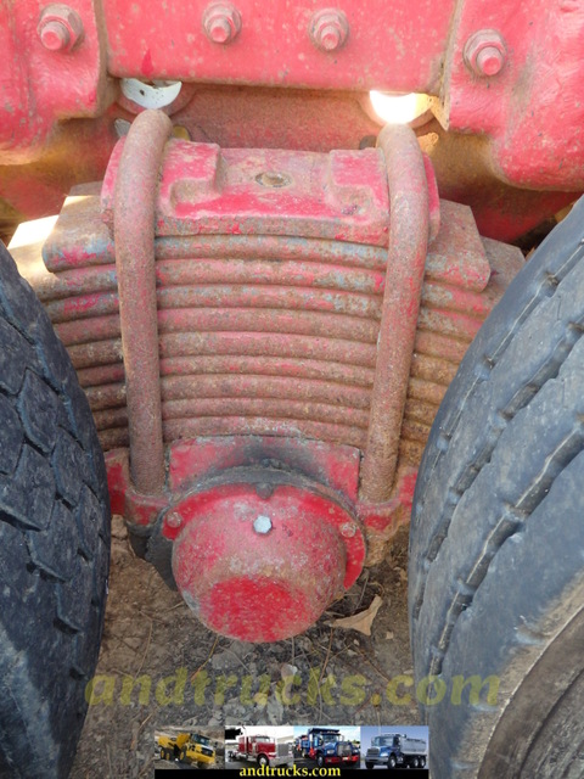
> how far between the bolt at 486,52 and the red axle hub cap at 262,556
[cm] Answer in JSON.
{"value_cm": 50.7}
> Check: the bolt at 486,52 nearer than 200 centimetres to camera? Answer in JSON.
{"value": true}
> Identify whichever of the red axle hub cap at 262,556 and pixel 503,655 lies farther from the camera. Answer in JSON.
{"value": "red axle hub cap at 262,556"}
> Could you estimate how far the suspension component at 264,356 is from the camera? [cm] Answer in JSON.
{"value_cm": 119.4}
